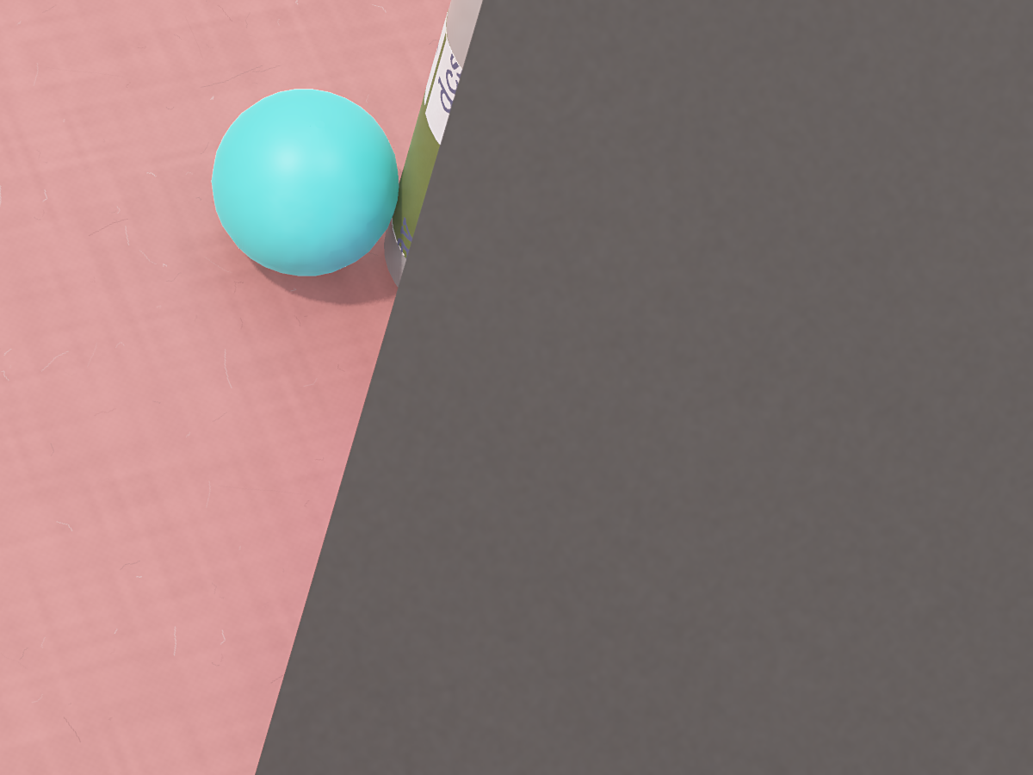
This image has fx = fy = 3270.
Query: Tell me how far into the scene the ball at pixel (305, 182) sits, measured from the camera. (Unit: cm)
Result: 96.7 cm.
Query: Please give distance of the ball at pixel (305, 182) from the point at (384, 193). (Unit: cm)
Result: 2.7 cm.
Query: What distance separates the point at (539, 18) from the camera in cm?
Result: 49.6 cm.
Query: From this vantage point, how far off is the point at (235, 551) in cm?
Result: 95.0 cm.
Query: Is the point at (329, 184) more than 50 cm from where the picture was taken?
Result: Yes.
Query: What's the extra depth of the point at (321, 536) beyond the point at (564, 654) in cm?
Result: 36.1 cm.
